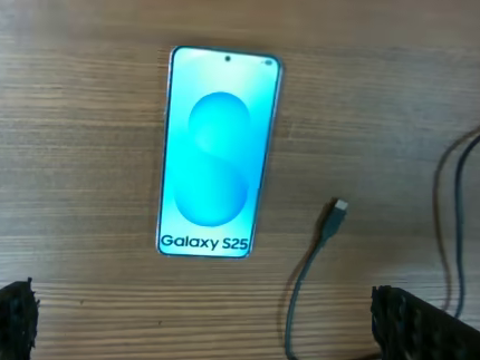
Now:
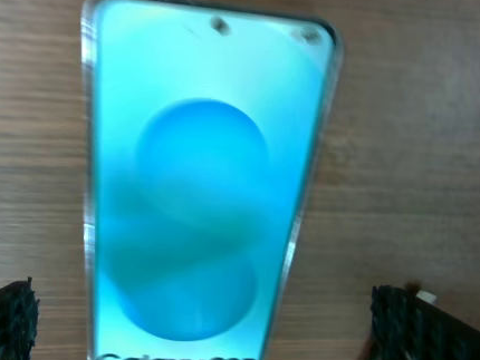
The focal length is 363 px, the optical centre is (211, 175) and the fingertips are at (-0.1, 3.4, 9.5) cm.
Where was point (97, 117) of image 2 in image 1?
[171, 101]
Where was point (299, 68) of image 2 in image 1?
[263, 77]
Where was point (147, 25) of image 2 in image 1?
[196, 59]
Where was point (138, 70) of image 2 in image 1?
[191, 79]
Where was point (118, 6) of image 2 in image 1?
[184, 51]
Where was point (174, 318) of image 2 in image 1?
[204, 212]
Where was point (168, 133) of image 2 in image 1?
[204, 108]
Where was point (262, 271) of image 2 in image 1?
[250, 183]
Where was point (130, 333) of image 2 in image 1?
[180, 221]
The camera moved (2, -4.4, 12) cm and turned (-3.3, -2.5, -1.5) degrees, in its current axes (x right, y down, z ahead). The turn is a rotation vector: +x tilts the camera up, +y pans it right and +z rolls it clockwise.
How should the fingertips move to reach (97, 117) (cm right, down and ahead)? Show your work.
Match in image 1: (171, 101)
Lens distortion: small
Without the rotation = (171, 101) rotated by (3.3, 2.5, 1.5) degrees = (189, 78)
Shift in x = 189 − 97 = 92 px
Pixels from centre = 189 − 211 = -22 px
Depth = (focal length × move right − pixels from centre × move ahead) ÷ shift = (363 × 2 − (-22) × 12) ÷ 92 = (726 − (-264)) ÷ 92 = 990 ÷ 92 = 10.8 cm
Right of the camera = (x − centre x) × depth ÷ focal length = (97 − 211) × 10.8 ÷ 363 = -3.4 cm
Down from the camera = (y − centre y) × depth ÷ focal length = (117 − 175) × 10.8 ÷ 363 = -1.7 cm
Offset = (right, down, depth) − fingertips = (-3.4, -1.7, 10.8) − (-0.1, 3.4, 9.5) = (-3.3, -5.1, 1.3) cm
Between the fingers? no
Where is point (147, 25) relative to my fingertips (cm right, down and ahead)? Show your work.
Match in image 1: (196, 59)
Lens distortion: small
Without the rotation = (196, 59) rotated by (3.3, 2.5, 1.5) degrees = (215, 35)
Shift in x = 215 − 147 = 68 px
Pixels from centre = 215 − 211 = 4 px
Depth = (focal length × move right − pixels from centre × move ahead) ÷ shift = (363 × 2 − 4 × 12) ÷ 68 = (726 − 48) ÷ 68 = 678 ÷ 68 = 10.0 cm
Right of the camera = (x − centre x) × depth ÷ focal length = (147 − 211) × 10.0 ÷ 363 = -1.8 cm
Down from the camera = (y − centre y) × depth ÷ focal length = (25 − 175) × 10.0 ÷ 363 = -4.1 cm
Offset = (right, down, depth) − fingertips = (-1.8, -4.1, 10.0) − (-0.1, 3.4, 9.5) = (-1.7, -7.5, 0.5) cm
Between the fingers? no
